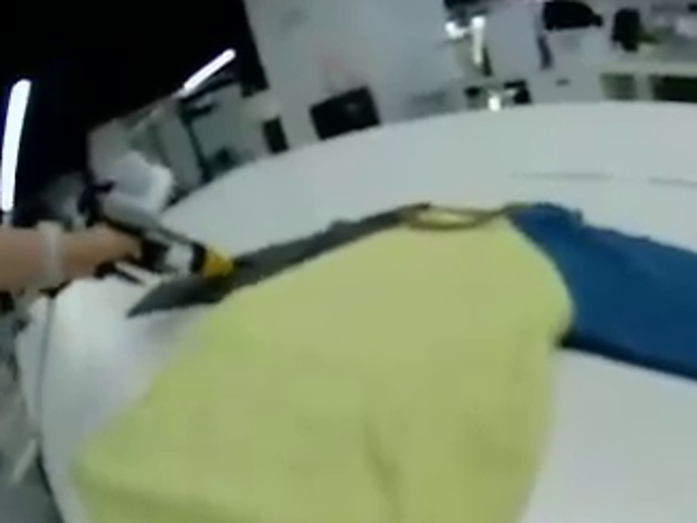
Q: Which is closer to the camera if you compare the spot at pixel (251, 155) and the black sleeve located at (314, 238)?
A: Comparing the spot at pixel (251, 155) with the black sleeve located at (314, 238), the nearer to the camera is the black sleeve located at (314, 238).
Q: Give me the direct distance from the black sleeve located at (314, 238) to the spot at pixel (110, 382). Report lengths in m.
A: From the black sleeve located at (314, 238) to the spot at pixel (110, 382) it is 0.30 m.
Q: Could you work out the distance between the spot at pixel (560, 63) and the spot at pixel (322, 125), in m?
A: The spot at pixel (560, 63) and the spot at pixel (322, 125) are 1.50 m apart.
Q: Which one is deeper in the image, the spot at pixel (475, 438) or the spot at pixel (305, 82)?
A: Checking the spot at pixel (305, 82) against the spot at pixel (475, 438), the farther from the camera turns out to be the spot at pixel (305, 82).
